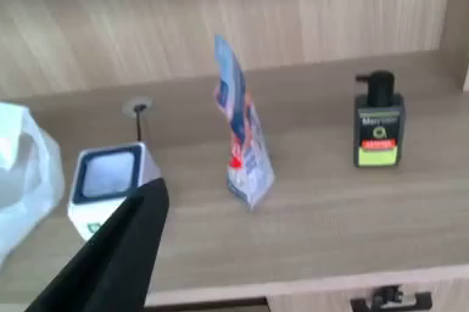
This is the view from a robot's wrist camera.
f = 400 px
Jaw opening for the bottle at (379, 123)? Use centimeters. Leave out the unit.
6.4
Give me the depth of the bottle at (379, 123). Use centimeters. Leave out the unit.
52.2
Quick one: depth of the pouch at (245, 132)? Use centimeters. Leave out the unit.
46.9
